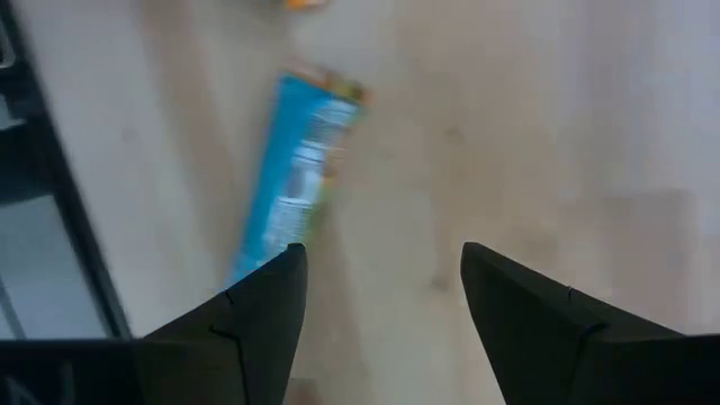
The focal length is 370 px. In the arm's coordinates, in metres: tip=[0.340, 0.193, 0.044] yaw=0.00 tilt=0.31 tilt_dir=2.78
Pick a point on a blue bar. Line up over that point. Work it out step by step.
Blue bar: pixel (295, 169)
Going straight down, the gripper lands at: (417, 215)
Offset right in the picture ≈ -0.043 m
Offset up in the picture ≈ 0.022 m
Picture right, in the arm's axes = (cos(yaw), sin(yaw)) = (cos(0.00), sin(0.00)) = (1.000, 0.000)
Picture up, in the arm's axes = (-sin(yaw), cos(yaw)) = (0.000, 1.000)
Move = offset right * picture right + offset up * picture up = -0.043 * (1.000, 0.000) + 0.022 * (0.000, 1.000) = (-0.043, 0.022) m
Goal = tip + move = (0.340, 0.193) + (-0.043, 0.022) = (0.297, 0.215) m
Length of the move = sqrt((-0.043)^2 + 0.022^2) = 0.048 m
Already lined up (within 0.02 m)? 0.048 >= 0.02, so no
